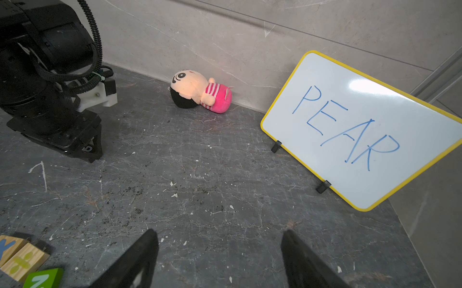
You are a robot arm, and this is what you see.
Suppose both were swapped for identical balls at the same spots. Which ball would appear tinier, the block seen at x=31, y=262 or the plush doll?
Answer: The plush doll.
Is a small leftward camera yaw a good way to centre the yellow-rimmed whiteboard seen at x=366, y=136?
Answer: No.
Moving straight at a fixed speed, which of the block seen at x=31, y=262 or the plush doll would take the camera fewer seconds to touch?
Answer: The block.
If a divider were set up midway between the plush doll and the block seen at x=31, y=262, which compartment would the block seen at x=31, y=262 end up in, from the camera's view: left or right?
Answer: Left.
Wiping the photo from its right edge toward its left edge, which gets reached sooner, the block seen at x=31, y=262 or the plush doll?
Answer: The plush doll.
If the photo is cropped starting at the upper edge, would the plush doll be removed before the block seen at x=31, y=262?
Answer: Yes.
